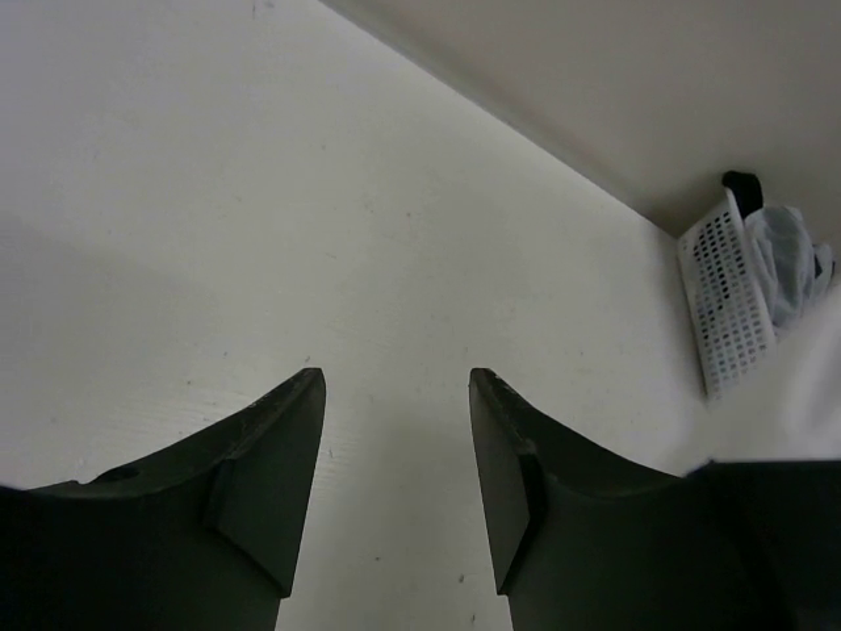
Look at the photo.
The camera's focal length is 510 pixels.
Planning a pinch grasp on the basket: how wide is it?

96 millimeters

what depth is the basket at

652 millimeters

